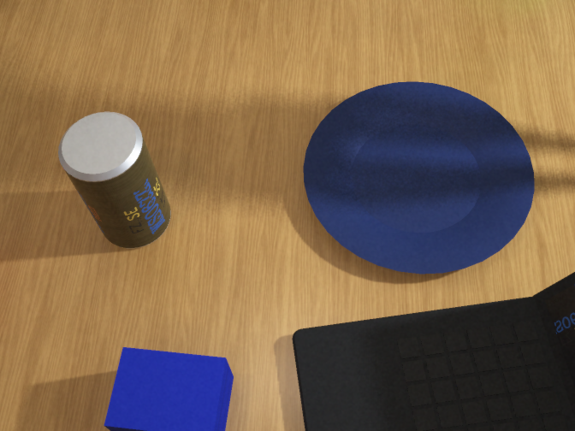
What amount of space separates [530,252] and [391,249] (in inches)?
4.82

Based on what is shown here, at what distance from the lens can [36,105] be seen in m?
0.704

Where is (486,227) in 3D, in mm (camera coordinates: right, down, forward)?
(174, 11, 598)

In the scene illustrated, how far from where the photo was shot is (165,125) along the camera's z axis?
0.683 meters

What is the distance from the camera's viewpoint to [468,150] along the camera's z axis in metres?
0.647

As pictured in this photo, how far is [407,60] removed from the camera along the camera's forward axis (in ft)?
2.329

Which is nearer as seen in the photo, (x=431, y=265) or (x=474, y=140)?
(x=431, y=265)

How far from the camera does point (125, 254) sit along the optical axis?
61.4 centimetres

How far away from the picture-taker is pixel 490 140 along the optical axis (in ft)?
2.110

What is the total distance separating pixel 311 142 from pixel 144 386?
0.903 ft

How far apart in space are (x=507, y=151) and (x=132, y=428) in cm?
40.8

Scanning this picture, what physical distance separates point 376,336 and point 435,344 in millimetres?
48

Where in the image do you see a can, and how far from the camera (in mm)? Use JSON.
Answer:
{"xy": [115, 178], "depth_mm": 516}

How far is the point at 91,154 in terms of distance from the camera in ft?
1.707

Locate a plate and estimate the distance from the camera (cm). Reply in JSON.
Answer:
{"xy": [418, 177], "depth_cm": 63.5}

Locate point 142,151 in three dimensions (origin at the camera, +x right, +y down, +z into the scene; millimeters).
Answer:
(-113, -50, 529)

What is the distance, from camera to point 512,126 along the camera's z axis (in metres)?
0.645

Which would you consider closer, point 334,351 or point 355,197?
point 334,351
